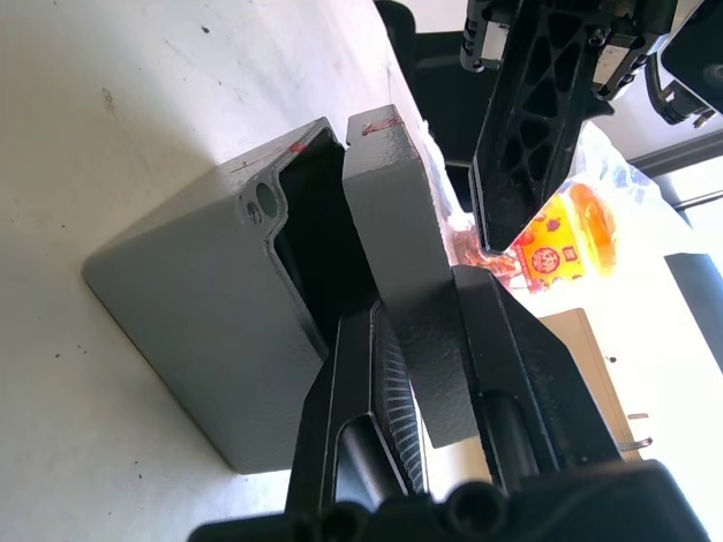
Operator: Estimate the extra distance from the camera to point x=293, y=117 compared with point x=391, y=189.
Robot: approx. 122 millimeters
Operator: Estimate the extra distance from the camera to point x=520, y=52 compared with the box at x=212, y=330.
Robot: approx. 35 millimeters
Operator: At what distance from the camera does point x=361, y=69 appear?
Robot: approx. 361 millimeters
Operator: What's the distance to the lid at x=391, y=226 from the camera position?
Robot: approx. 87 millimeters
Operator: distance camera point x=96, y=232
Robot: approx. 93 millimeters
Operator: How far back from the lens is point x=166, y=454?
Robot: approx. 98 millimeters
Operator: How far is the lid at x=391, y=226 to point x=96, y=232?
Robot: approx. 61 millimeters
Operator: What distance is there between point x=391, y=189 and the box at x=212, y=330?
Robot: approx. 46 millimeters
